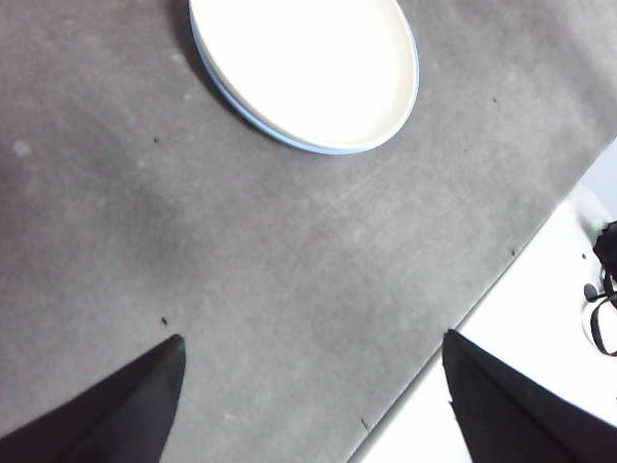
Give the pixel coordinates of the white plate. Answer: x=303, y=60
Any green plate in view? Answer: No.
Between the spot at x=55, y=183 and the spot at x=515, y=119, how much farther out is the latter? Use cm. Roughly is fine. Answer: 20
